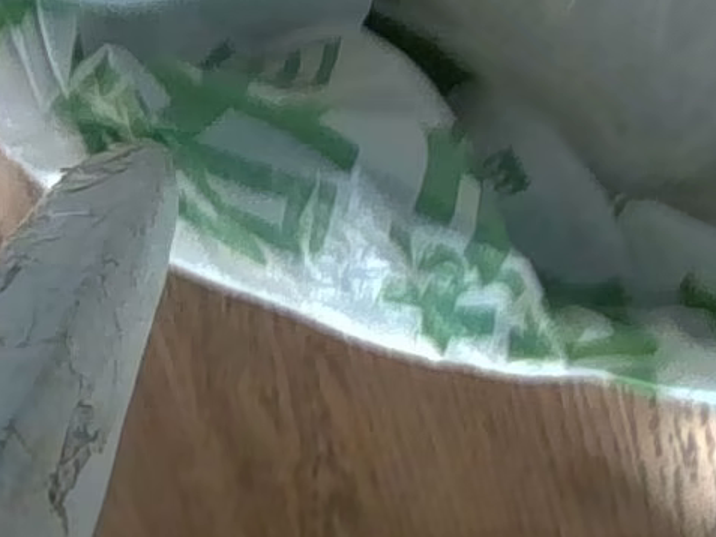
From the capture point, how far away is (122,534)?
55.1 centimetres

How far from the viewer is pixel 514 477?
493mm

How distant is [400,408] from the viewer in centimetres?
49.6

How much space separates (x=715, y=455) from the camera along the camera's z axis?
467mm

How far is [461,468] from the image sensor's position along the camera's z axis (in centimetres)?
49.7

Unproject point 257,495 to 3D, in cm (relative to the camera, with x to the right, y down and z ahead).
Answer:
(-5.1, 12.0, 52.6)

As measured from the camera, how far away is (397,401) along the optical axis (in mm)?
495

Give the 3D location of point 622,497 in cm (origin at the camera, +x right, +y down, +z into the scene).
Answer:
(13.5, 11.6, 48.3)

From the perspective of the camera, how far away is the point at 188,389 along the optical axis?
518mm

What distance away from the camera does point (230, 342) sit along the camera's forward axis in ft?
1.663

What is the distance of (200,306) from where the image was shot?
1.660 ft
